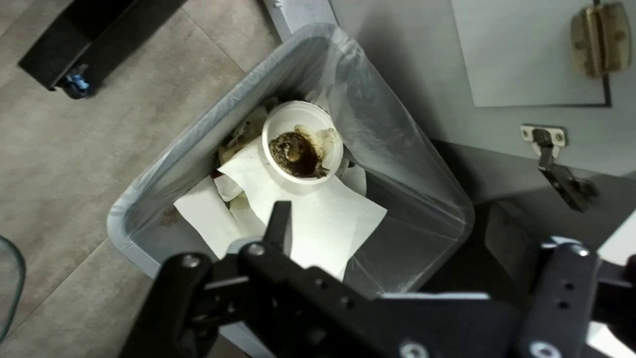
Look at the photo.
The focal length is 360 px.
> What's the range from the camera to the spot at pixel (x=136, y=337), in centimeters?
8.1 centimeters
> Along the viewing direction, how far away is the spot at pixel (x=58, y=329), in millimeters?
984 millimeters
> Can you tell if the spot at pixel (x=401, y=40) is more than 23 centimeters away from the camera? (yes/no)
yes
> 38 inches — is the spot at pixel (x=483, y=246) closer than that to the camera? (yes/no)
yes
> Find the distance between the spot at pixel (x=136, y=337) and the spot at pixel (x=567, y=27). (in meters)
0.372 meters
